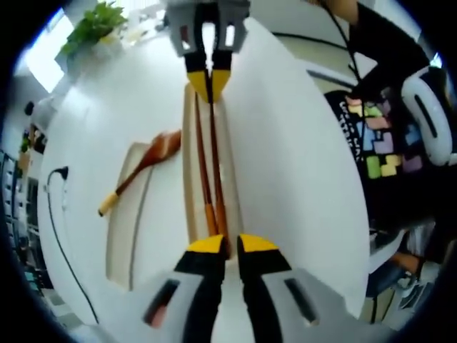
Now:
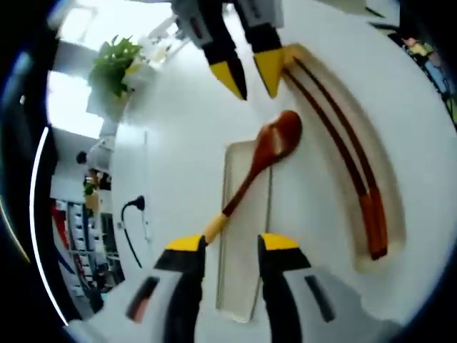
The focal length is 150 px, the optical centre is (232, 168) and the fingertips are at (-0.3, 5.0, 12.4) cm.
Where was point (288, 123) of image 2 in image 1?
[174, 138]
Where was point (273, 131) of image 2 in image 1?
[165, 141]
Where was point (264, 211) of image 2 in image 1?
[140, 198]
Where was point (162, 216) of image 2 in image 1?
[78, 188]
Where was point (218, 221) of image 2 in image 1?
[111, 197]
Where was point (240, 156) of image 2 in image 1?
[138, 154]
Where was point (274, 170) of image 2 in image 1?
[154, 169]
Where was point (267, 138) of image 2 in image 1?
[157, 145]
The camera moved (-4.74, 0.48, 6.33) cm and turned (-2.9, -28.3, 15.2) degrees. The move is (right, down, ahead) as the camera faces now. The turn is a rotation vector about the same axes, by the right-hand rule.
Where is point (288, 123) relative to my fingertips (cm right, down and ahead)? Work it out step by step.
Match in image 1: (174, 138)
Lens distortion: too large to triangulate
Estimated depth ≈ 13.4 cm
Right of the camera ≈ 5.4 cm
Down from the camera ≈ -4.4 cm
Offset = (right, down, depth) - fingertips = (5.4, -4.4, 13.4) - (-0.3, 5.0, 12.4) = (5.7, -9.4, 1.0) cm
Is that point where the fingertips would close? no
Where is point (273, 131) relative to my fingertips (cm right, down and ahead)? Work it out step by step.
Match in image 1: (165, 141)
Lens distortion: too large to triangulate
Estimated depth ≈ 13.9 cm
Right of the camera ≈ 4.0 cm
Down from the camera ≈ -3.6 cm
Offset = (right, down, depth) - fingertips = (4.0, -3.6, 13.9) - (-0.3, 5.0, 12.4) = (4.3, -8.6, 1.5) cm
Is that point where the fingertips would close? no
